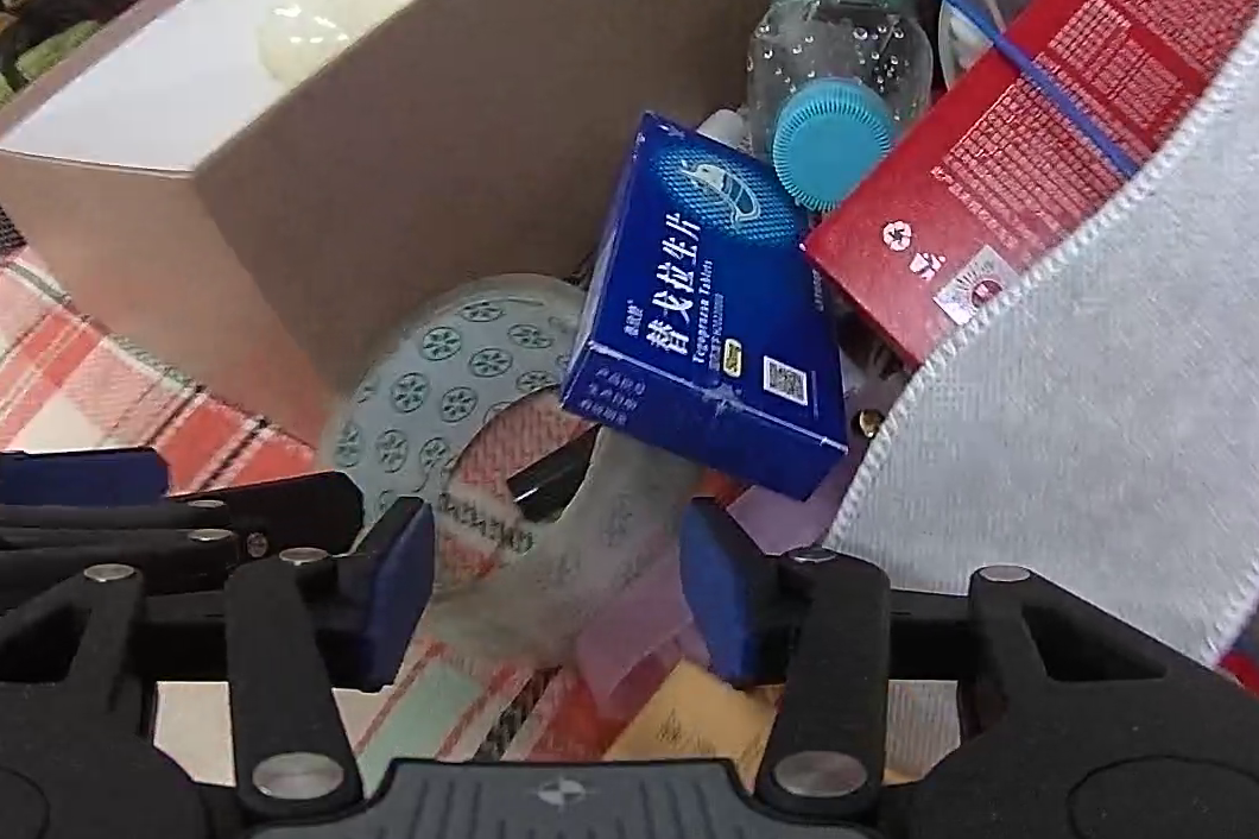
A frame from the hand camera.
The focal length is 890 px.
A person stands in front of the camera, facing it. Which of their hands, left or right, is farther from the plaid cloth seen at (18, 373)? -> Left
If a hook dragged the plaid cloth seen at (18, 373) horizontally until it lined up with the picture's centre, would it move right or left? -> Right
